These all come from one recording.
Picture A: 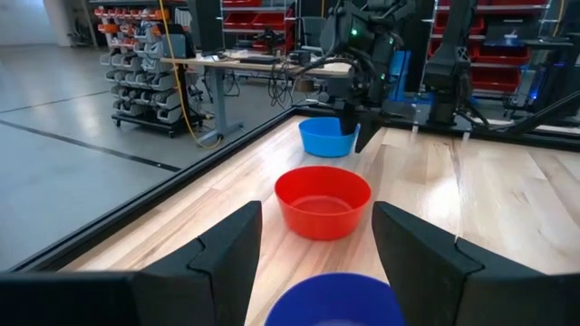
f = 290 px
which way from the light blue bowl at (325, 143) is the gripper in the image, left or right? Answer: left
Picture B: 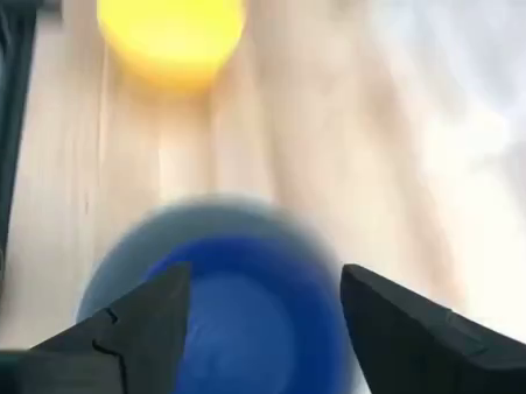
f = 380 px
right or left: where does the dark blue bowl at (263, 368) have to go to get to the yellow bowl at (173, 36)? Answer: left
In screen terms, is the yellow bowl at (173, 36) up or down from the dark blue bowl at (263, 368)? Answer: up
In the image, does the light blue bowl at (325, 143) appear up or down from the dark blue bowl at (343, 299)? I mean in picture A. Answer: up
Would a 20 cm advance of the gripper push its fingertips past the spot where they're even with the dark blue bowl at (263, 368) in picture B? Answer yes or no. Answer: yes
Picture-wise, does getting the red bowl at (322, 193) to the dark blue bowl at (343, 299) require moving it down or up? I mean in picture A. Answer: down
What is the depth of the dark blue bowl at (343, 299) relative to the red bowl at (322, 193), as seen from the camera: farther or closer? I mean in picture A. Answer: closer
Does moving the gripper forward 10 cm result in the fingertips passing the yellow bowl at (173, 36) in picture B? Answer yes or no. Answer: no
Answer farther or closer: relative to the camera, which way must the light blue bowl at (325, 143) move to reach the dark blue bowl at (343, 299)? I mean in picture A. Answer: closer
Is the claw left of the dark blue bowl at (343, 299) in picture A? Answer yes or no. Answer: yes
